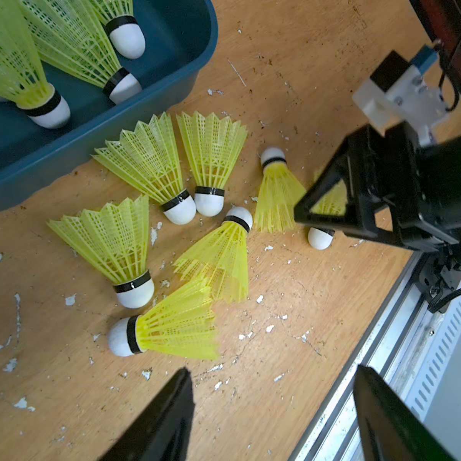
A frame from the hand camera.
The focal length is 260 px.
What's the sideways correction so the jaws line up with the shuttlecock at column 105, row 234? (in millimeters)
Left by 111 millimetres
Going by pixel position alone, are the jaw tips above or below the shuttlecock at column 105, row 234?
Below
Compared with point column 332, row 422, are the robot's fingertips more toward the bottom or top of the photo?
Top
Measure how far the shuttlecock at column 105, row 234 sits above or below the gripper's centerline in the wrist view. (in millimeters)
Up by 6 millimetres
